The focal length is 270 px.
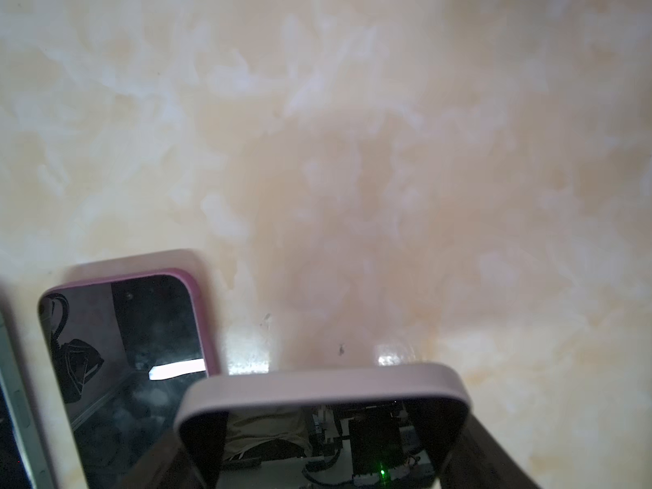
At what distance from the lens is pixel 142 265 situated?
12.8 centimetres

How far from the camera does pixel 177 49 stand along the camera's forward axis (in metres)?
0.117

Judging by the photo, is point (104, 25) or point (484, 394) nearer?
point (104, 25)

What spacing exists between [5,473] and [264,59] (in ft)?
0.728

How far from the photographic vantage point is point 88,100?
11.9 centimetres

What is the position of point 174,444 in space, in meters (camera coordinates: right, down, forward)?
(-0.039, 0.048, 0.069)

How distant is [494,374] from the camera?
0.453 feet

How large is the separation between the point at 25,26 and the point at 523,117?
219 millimetres

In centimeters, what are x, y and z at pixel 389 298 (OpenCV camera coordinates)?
(3.0, 2.4, 13.2)

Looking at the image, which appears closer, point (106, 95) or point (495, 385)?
point (106, 95)

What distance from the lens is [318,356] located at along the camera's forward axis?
5.27 inches

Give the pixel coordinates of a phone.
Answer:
[321,386]

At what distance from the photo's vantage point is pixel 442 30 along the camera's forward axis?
0.390 ft

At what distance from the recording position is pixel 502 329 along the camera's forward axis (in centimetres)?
13.6

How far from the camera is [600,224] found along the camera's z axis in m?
0.130

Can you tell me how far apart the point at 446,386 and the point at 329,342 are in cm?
7.5
